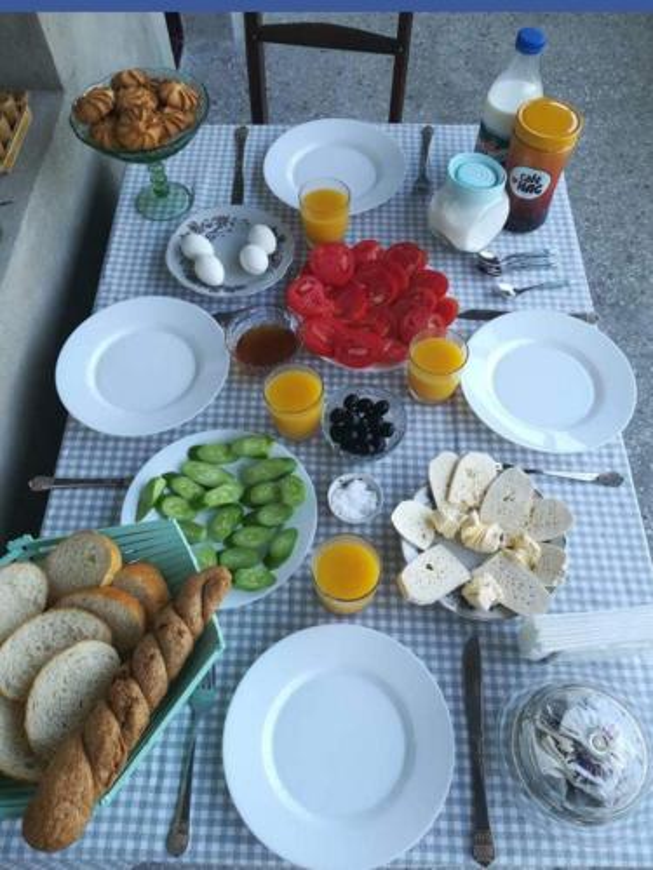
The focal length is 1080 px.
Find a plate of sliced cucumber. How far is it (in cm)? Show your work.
Pixel: (232, 505)
Endpoints: (152, 456), (307, 552)
Apparent size = sqrt((307 - 152)^2 + (552 - 456)^2) = 182 px
Real size ≈ 22.0 cm
Depth = focal length * real size / apparent size = 1080 * 22.0 / 182 = 130.5 cm
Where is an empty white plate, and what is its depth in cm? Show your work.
Pixel: (141, 366)
Endpoints: (58, 390), (223, 341)
Apparent size = sqrt((223 - 58)^2 + (390 - 341)^2) = 172 px
Real size ≈ 23.1 cm
Depth = focal length * real size / apparent size = 1080 * 23.1 / 172 = 145.0 cm
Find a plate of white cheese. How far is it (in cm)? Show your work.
Pixel: (481, 540)
Endpoints: (401, 501), (563, 580)
Apparent size = sqrt((563 - 401)^2 + (580 - 501)^2) = 180 px
Real size ≈ 20.9 cm
Depth = focal length * real size / apparent size = 1080 * 20.9 / 180 = 125.4 cm
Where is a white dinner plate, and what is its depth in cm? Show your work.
Pixel: (295, 521)
Endpoints: (152, 456), (309, 548)
Apparent size = sqrt((309 - 152)^2 + (548 - 456)^2) = 182 px
Real size ≈ 22.1 cm
Depth = focal length * real size / apparent size = 1080 * 22.1 / 182 = 131.1 cm
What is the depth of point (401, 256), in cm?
149.2
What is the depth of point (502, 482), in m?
1.291
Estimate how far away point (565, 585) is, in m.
1.260
